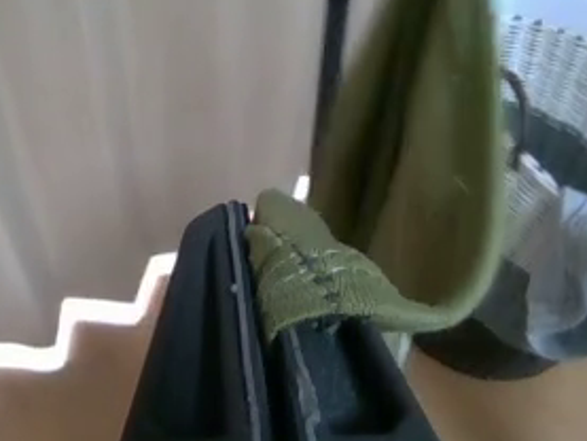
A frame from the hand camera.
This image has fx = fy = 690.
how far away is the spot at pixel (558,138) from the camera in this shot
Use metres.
Approximately 1.27 m.
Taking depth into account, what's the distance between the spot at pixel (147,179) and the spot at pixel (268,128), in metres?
Looks like 0.26 m.
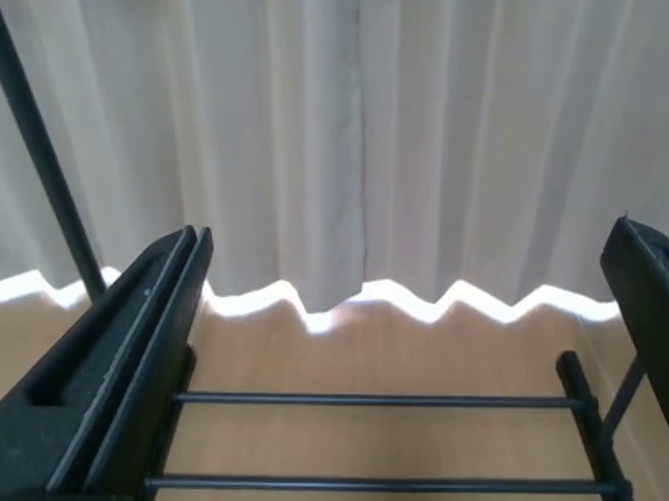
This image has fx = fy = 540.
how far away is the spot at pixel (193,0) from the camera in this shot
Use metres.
Approximately 0.83 m.
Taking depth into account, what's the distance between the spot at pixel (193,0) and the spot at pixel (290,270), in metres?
Looks like 0.54 m.
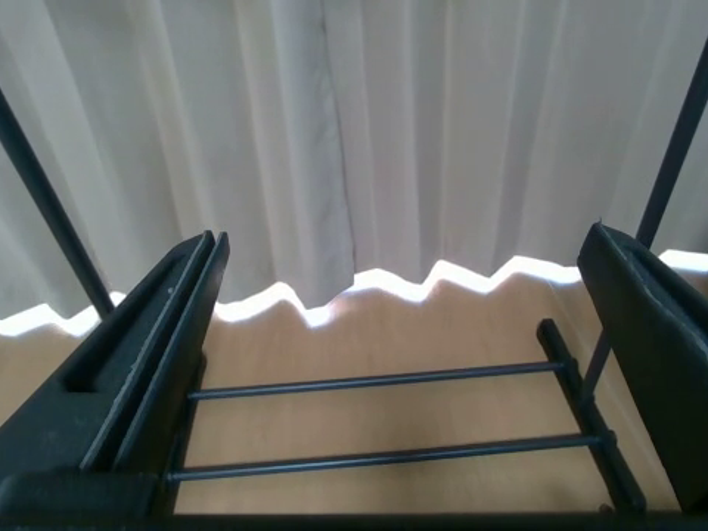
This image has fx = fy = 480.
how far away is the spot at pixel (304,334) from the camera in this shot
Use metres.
Approximately 1.09 m.
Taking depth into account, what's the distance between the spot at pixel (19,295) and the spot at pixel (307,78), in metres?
Looks like 0.85 m.
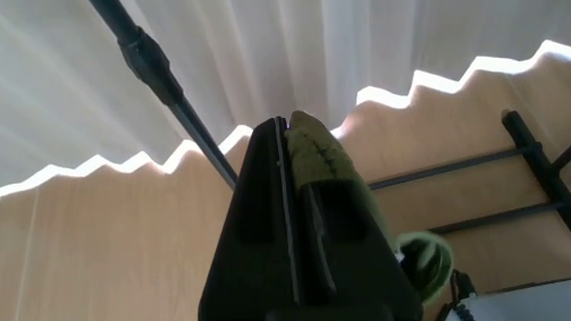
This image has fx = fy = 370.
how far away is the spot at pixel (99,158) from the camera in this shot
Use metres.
Approximately 1.24 m.
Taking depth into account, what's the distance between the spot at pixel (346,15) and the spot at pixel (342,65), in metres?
Looks like 0.15 m.
